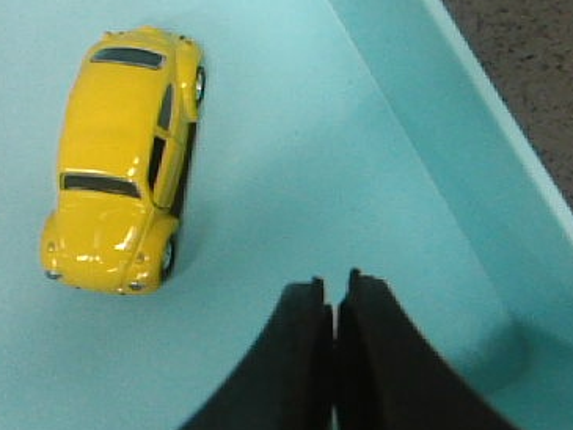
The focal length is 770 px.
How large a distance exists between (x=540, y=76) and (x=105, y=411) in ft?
0.70

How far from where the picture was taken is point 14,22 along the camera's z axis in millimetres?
330

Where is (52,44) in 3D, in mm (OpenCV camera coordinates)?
(-98, -72, 327)

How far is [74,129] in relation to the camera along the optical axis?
0.28m

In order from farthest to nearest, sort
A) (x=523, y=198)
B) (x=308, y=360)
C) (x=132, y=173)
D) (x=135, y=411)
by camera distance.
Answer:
(x=135, y=411), (x=132, y=173), (x=523, y=198), (x=308, y=360)

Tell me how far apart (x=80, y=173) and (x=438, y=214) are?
134 mm

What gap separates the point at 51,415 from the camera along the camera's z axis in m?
0.30

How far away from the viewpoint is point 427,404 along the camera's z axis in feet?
0.27

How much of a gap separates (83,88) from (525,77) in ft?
0.57

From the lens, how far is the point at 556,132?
0.30 m

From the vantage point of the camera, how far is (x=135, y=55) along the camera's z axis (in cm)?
28.7

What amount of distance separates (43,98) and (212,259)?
0.325 feet

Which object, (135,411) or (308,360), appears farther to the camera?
(135,411)

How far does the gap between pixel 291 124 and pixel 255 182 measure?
2.8 cm

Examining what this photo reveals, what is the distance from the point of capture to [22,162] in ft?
1.05

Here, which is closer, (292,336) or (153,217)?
(292,336)

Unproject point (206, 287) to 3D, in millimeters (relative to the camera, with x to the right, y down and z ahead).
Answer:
(-31, 28, 303)

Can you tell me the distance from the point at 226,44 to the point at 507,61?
117 millimetres

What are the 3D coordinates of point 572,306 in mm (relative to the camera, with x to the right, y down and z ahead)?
(83, 27, 223)

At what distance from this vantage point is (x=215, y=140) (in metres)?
0.31

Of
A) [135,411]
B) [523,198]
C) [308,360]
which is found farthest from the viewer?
[135,411]

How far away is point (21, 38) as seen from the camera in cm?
32.9
